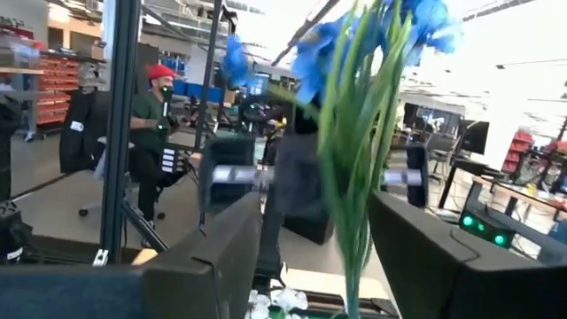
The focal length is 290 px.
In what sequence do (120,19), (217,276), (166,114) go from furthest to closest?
(166,114) → (120,19) → (217,276)

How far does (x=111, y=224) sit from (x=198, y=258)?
695 millimetres

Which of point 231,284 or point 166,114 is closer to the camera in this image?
point 231,284

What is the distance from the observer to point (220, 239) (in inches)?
2.63

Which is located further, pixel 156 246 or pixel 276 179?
pixel 156 246

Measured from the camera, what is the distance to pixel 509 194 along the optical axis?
3.076m

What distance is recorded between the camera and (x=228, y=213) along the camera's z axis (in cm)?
8.2

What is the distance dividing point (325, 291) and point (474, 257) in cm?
82.9

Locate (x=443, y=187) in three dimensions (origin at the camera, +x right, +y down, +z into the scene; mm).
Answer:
(2262, 398, 4001)

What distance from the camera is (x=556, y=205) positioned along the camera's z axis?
259.0cm

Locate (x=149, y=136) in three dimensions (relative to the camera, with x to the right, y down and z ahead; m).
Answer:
(-0.943, -0.157, 2.012)

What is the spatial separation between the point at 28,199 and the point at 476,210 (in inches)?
181.02

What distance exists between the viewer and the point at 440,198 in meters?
4.011

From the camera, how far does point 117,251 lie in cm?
65.5

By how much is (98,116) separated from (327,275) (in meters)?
2.202

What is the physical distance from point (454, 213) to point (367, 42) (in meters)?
4.357

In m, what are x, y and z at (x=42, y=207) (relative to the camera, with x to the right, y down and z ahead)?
(-2.104, 0.427, 2.480)

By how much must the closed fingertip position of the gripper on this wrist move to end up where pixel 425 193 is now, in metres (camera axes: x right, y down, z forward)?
(0.122, 0.014, 0.155)

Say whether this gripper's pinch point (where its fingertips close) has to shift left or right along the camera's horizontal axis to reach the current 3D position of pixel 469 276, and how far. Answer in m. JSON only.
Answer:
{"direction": "right", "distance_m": 0.026}

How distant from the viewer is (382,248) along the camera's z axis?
9.3 cm

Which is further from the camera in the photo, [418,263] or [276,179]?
[276,179]

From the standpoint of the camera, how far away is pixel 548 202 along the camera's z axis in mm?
2657

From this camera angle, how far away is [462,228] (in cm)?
334.3

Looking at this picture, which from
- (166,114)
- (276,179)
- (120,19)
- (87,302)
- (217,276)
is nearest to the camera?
(87,302)

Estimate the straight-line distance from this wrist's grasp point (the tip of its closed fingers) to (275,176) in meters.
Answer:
0.127

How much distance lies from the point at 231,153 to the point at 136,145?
205.1cm

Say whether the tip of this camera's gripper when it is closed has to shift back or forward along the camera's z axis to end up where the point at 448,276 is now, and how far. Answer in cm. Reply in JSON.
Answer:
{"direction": "back", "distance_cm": 4.7}
